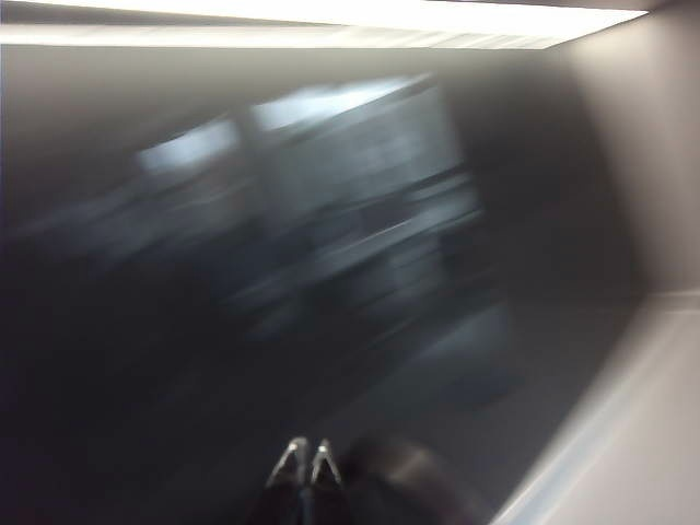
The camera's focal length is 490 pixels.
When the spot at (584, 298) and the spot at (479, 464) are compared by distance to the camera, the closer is the spot at (479, 464).
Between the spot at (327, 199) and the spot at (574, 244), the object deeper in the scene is the spot at (574, 244).
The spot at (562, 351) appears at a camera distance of 100.8 centimeters.
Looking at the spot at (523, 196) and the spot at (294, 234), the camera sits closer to the spot at (294, 234).
